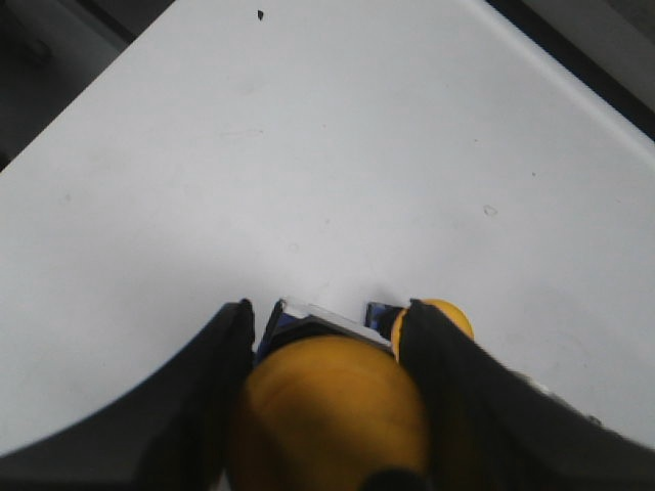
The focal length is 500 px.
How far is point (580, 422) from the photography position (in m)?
0.07

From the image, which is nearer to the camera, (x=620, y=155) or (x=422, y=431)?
(x=422, y=431)

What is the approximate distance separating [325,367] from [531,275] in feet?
0.83

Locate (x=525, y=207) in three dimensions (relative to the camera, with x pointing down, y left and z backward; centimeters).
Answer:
(-1.0, -12.6, -32.3)

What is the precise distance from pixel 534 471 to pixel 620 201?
1.060 ft

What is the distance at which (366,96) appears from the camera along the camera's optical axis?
317mm

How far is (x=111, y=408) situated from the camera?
76 millimetres

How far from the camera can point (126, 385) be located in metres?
0.27

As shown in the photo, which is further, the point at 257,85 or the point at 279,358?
the point at 257,85

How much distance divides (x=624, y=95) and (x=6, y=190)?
15.25 inches

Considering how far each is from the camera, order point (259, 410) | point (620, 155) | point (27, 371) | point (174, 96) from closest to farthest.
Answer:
point (259, 410), point (27, 371), point (174, 96), point (620, 155)

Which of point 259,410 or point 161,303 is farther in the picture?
point 161,303

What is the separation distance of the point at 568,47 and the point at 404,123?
0.13m

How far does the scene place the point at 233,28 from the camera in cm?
30.9

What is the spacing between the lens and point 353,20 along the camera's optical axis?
324 millimetres

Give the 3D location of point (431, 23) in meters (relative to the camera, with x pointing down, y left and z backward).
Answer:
(-0.132, -0.068, -0.334)

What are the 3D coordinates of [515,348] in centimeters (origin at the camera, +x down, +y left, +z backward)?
(7.6, -11.4, -30.7)

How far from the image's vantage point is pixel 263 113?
0.996 ft

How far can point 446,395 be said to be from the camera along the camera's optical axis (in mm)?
94

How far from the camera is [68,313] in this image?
10.45 inches

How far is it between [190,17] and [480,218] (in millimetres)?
216

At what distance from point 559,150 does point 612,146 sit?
40 millimetres

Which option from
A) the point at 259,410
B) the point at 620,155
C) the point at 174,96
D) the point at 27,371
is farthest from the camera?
the point at 620,155
